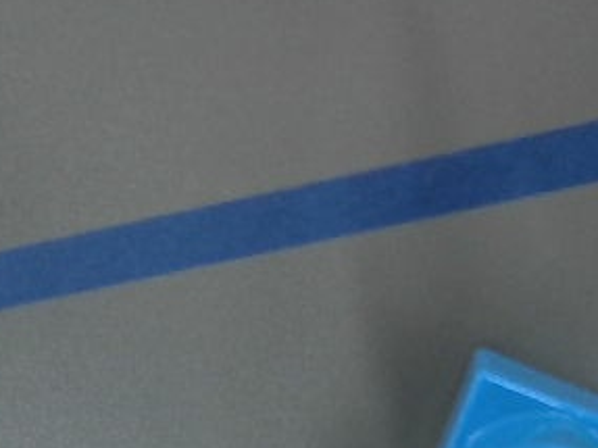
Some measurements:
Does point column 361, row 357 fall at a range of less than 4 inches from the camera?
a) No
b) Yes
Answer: a
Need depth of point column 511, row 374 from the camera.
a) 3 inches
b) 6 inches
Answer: b
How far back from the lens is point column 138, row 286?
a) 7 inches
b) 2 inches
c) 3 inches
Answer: a
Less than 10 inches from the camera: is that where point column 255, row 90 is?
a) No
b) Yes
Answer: b
